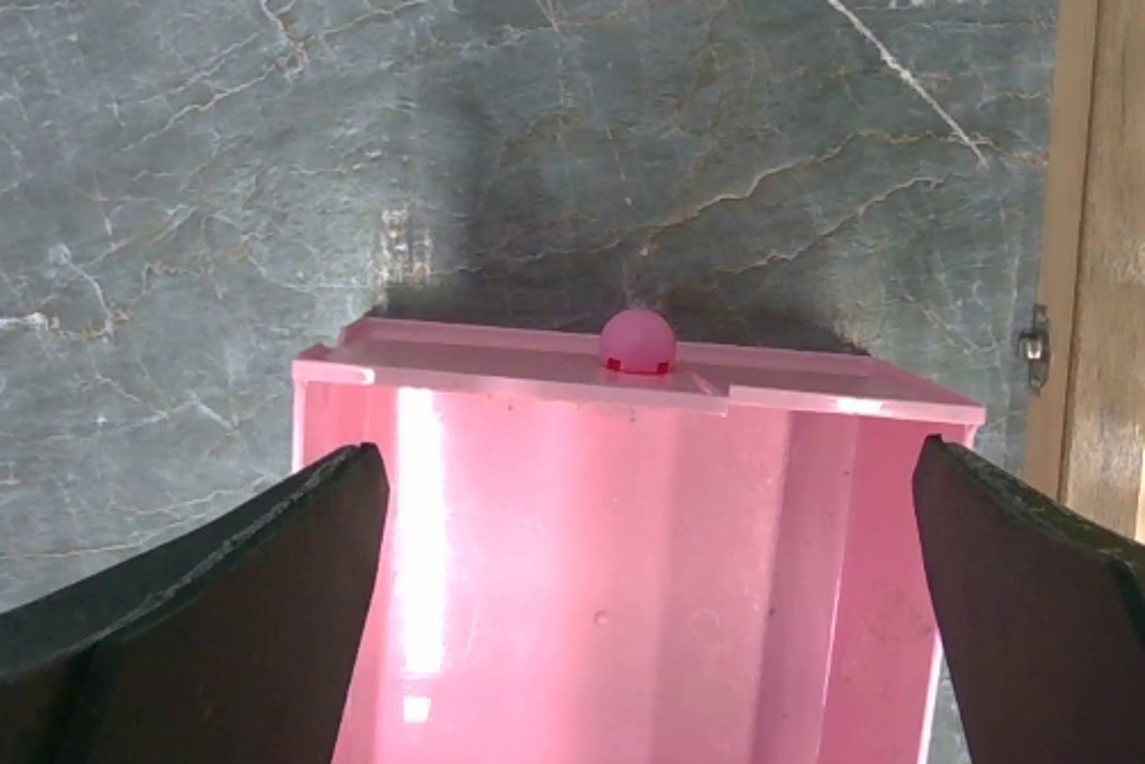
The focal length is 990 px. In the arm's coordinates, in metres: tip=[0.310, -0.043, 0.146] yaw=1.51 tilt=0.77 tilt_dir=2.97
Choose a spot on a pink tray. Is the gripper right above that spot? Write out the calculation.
Pink tray: at (642, 694)
Going straight down, the gripper lands at: (621, 398)
Offset right in the picture ≈ 0.010 m
Offset up in the picture ≈ -0.103 m
Picture right, in the arm's axes = (cos(yaw), sin(yaw)) = (cos(1.51), sin(1.51)) = (0.061, 0.998)
Picture up, in the arm's axes = (-sin(yaw), cos(yaw)) = (-0.998, 0.061)
Move = offset right * picture right + offset up * picture up = 0.010 * (0.061, 0.998) + (-0.103) * (-0.998, 0.061) = (0.103, 0.004) m
Target = tip + move = (0.310, -0.043) + (0.103, 0.004) = (0.413, -0.039) m
Distance to move = sqrt(0.103^2 + 0.004^2) = 0.103 m
Lined up (within 0.02 m)? 0.103 >= 0.02, so no
